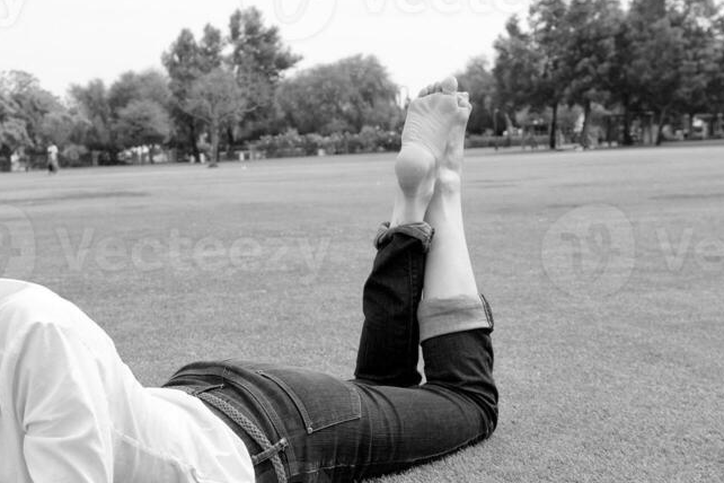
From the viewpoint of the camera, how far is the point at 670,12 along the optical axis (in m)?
60.1

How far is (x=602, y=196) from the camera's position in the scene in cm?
1622

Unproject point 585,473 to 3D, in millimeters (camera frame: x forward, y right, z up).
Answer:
(3028, 643, -667)

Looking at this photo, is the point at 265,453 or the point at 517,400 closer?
the point at 265,453

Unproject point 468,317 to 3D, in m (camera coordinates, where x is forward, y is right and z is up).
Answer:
(3.05, 0.31, -0.22)

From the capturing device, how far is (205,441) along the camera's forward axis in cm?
248

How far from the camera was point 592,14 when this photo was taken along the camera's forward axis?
199 ft

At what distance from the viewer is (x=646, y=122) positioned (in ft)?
214

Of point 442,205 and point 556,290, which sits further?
point 556,290

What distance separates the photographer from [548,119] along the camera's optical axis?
3035 inches

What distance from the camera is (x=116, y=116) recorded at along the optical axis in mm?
79417

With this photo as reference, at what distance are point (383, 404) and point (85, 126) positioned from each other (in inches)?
3134

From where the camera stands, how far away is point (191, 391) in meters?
2.70

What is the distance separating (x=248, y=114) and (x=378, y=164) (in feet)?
127

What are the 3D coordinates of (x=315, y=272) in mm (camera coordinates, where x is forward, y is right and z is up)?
(8186, -362, -243)

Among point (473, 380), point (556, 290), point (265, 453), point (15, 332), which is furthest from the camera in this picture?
point (556, 290)

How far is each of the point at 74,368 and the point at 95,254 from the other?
28.1ft

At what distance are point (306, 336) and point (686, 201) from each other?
10451mm

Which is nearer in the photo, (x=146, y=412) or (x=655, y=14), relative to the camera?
(x=146, y=412)

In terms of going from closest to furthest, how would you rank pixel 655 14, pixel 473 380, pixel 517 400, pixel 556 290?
pixel 473 380 < pixel 517 400 < pixel 556 290 < pixel 655 14

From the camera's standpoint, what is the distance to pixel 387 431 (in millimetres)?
2871

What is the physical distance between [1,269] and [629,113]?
56.2m

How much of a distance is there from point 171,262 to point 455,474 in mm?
6593
